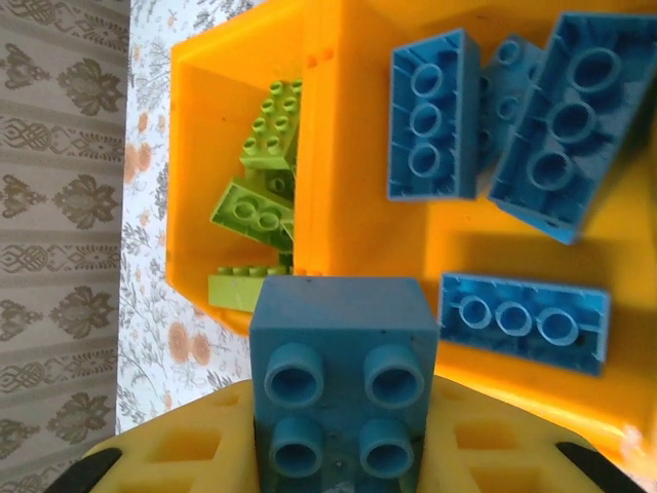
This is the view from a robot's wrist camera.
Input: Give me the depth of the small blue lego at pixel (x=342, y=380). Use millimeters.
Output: Around 69 millimeters.
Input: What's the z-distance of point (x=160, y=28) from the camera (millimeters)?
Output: It's 410 millimeters away.
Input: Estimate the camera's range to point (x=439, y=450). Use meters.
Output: Roughly 0.065 meters from the viewpoint.
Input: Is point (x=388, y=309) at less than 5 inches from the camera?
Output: yes
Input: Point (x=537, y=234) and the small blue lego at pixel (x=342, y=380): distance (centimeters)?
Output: It's about 14.2 centimeters.
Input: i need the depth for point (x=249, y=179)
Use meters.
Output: Somewhere near 0.245 meters.
